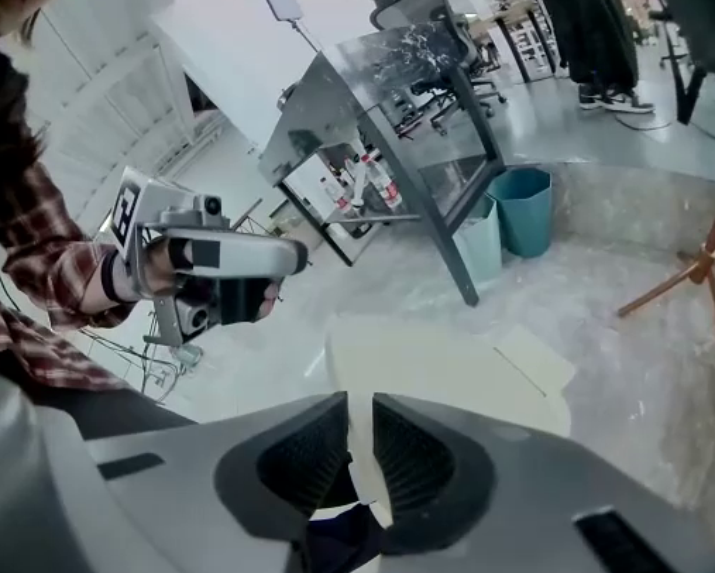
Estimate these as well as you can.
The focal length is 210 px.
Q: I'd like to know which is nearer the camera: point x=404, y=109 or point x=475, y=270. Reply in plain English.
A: Looking at point x=404, y=109 and point x=475, y=270, the camera sits closer to point x=475, y=270.
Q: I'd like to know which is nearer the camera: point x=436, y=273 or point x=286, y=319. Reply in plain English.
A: Looking at point x=436, y=273 and point x=286, y=319, the camera sits closer to point x=436, y=273.
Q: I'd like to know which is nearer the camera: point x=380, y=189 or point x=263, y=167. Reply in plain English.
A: Looking at point x=380, y=189 and point x=263, y=167, the camera sits closer to point x=380, y=189.
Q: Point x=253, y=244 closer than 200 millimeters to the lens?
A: yes
